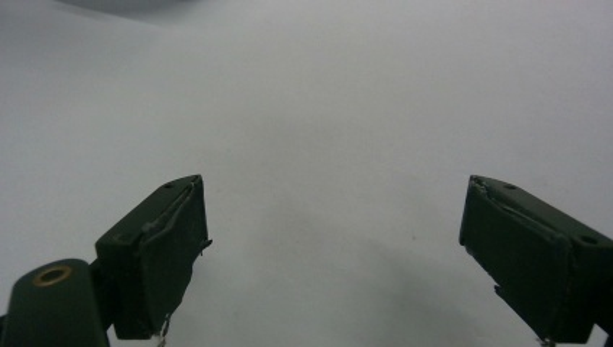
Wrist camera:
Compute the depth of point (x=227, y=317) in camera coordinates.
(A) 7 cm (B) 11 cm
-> B
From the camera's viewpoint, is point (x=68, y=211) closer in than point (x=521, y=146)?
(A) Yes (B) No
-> A
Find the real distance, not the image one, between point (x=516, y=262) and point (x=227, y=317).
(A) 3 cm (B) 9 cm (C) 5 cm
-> B
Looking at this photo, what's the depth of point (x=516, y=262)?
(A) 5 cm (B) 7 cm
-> B
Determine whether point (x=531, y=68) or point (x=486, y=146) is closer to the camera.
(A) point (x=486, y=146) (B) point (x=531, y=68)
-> A
